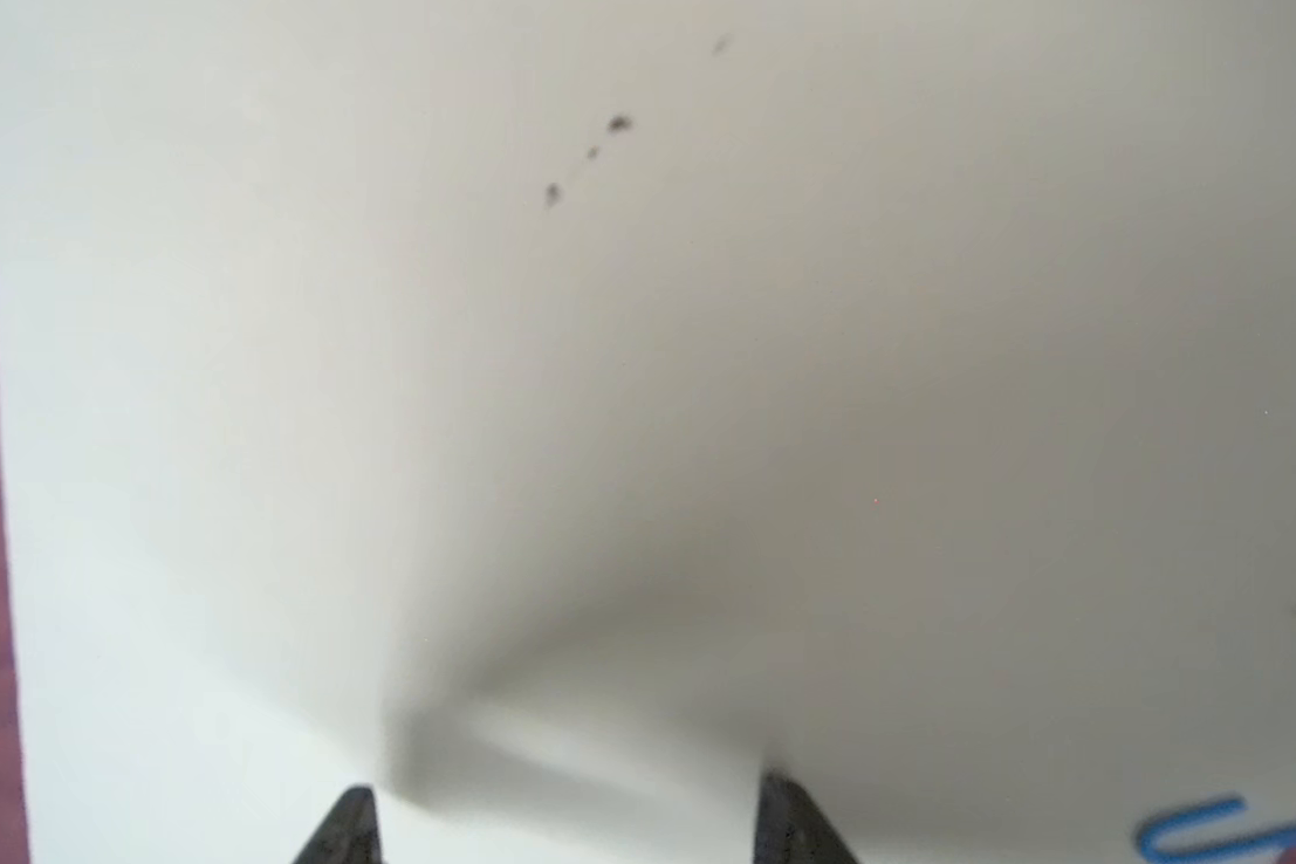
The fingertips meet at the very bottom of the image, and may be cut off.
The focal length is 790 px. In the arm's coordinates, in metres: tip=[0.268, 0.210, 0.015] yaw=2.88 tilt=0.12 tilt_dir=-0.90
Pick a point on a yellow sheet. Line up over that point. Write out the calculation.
Yellow sheet: pixel (590, 184)
Going straight down, the gripper lands at: (587, 792)
Gap right in the picture ~ 0.001 m
Gap up in the picture ~ 0.072 m
Picture right, in the arm's axes = (cos(yaw), sin(yaw)) = (cos(2.88), sin(2.88)) = (-0.966, 0.259)
Picture up, in the arm's axes = (-sin(yaw), cos(yaw)) = (-0.259, -0.966)
Move = gap right * picture right + gap up * picture up = 0.001 * (-0.966, 0.259) + 0.072 * (-0.259, -0.966) = (-0.020, -0.069) m
Goal = tip + move = (0.268, 0.210) + (-0.020, -0.069) = (0.248, 0.141) m
Length of the move = sqrt((-0.020)**2 + (-0.069)**2) = 0.072 m
Lined up before the move (within 0.02 m)? 0.072 >= 0.02, so no
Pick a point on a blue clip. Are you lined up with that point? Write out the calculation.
Blue clip: pixel (1246, 828)
Going straight down, the gripper lands at: (587, 792)
Gap right in the picture ~ 0.078 m
Gap up in the picture ~ 0.004 m
Picture right, in the arm's axes = (cos(yaw), sin(yaw)) = (cos(2.88), sin(2.88)) = (-0.966, 0.259)
Picture up, in the arm's axes = (-sin(yaw), cos(yaw)) = (-0.259, -0.966)
Move = gap right * picture right + gap up * picture up = 0.078 * (-0.966, 0.259) + 0.004 * (-0.259, -0.966) = (-0.076, 0.016) m
Goal = tip + move = (0.268, 0.210) + (-0.076, 0.016) = (0.192, 0.226) m
Length of the move = sqrt((-0.076)**2 + 0.016**2) = 0.078 m
Lined up (within 0.02 m)? 0.078 >= 0.02, so no
